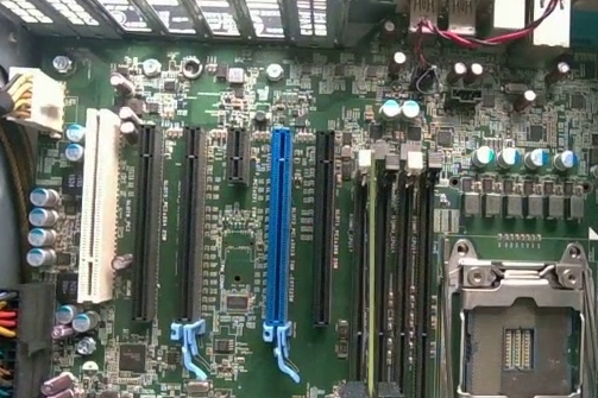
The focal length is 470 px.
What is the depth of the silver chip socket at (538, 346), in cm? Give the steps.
Physical size ~ 6.7 cm
Edges: (459, 344), (592, 348)
Size in pixels = sqrt((592 - 459)**2 + (348 - 344)**2) = 133 px
Depth = focal length * physical size / size in pixels = 470 * 6.7 / 133 = 23.7 cm
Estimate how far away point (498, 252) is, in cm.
22.9
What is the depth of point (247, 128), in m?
0.225
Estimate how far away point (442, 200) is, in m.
0.229
